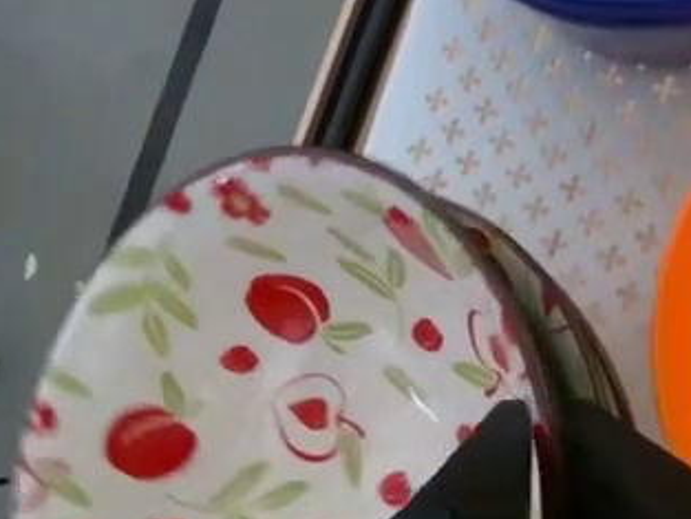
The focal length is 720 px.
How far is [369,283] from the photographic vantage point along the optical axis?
5.71 inches

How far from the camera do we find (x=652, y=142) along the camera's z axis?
180 mm

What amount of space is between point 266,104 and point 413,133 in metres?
1.44

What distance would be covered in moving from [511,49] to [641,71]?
3.8 cm

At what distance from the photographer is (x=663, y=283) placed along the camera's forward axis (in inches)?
5.34

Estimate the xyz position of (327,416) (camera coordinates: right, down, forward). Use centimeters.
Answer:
(-0.3, 3.4, 15.8)

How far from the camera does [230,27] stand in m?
1.71

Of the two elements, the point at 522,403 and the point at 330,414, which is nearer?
the point at 522,403

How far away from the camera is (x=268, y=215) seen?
0.15 meters

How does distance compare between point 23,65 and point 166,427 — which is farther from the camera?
point 23,65

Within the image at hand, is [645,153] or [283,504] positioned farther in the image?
[645,153]

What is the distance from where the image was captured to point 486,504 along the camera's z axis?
68mm

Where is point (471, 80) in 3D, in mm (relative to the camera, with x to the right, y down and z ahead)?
(37, -52, 209)

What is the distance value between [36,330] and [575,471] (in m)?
1.87

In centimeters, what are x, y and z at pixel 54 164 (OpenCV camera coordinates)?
(-67.7, -22.1, 189.1)

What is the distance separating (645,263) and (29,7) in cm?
215.6

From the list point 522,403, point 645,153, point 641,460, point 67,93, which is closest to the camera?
point 641,460

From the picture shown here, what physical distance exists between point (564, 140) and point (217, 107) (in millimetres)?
1550

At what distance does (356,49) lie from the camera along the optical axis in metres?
0.25

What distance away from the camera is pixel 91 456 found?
157 millimetres

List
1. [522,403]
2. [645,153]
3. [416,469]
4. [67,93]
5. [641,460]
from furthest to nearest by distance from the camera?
1. [67,93]
2. [645,153]
3. [416,469]
4. [522,403]
5. [641,460]

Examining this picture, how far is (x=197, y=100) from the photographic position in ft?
5.61

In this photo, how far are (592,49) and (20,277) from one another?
6.133ft
